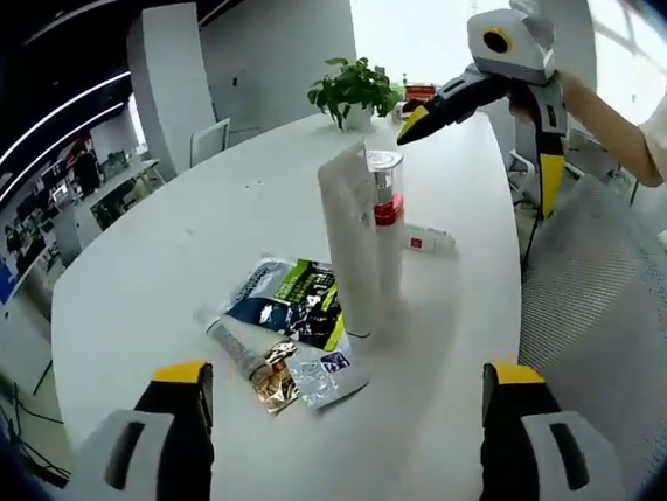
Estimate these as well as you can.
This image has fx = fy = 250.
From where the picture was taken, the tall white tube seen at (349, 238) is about 14 centimeters away.
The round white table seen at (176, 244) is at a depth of 44 centimeters.
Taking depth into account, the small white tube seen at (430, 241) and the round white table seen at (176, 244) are 48 centimeters apart.
